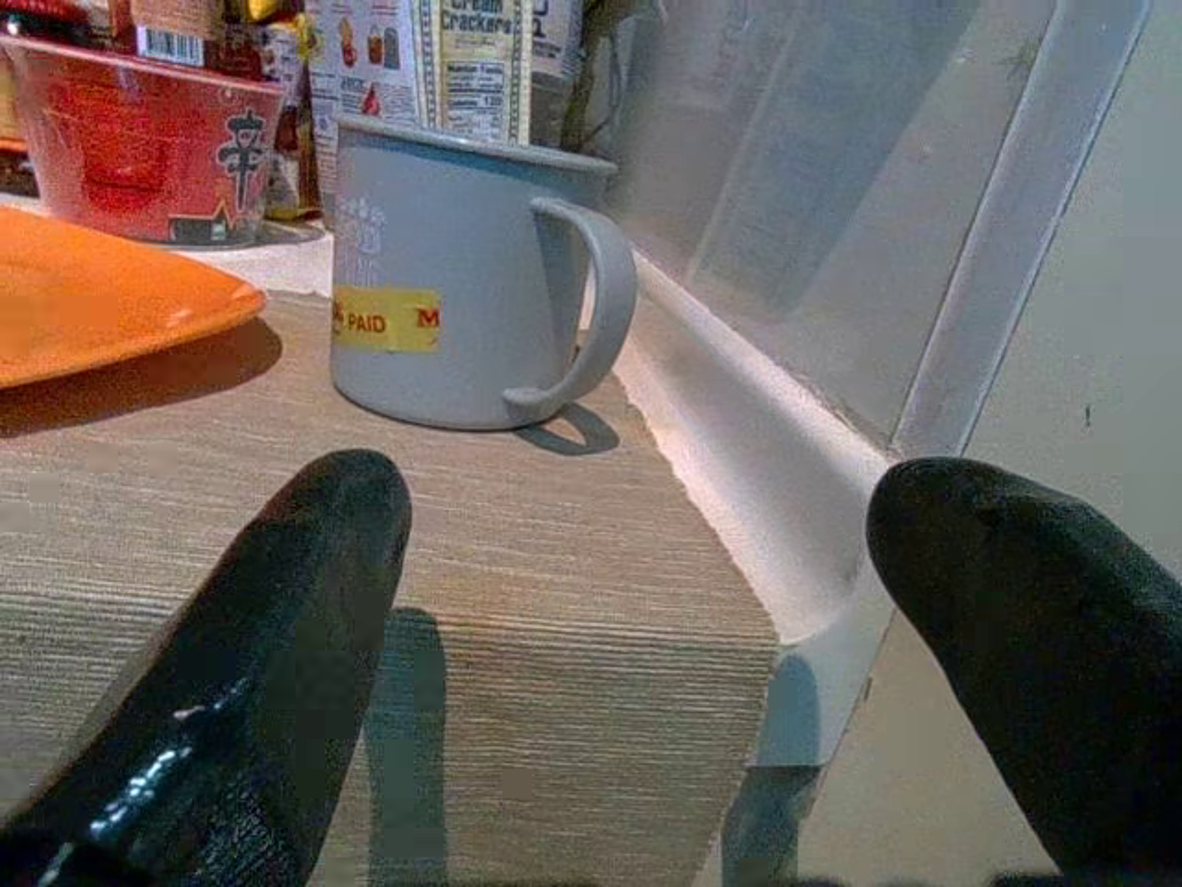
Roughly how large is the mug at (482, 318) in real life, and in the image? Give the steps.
True size ~ 7.9 cm
Edge pixels: (478, 427), (490, 142)
Apparent size = sqrt((490 - 478)**2 + (427 - 142)**2) = 285 px
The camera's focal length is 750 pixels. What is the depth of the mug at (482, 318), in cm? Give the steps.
Depth = focal length * true size / apparent size = 750 * 7.9 / 285 = 20.8 cm
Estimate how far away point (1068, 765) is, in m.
0.069
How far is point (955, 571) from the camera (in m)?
0.085
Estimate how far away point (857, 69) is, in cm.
19.5
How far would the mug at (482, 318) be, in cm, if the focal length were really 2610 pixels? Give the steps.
Depth = focal length * true size / apparent size = 2610 * 7.9 / 285 = 72.3 cm
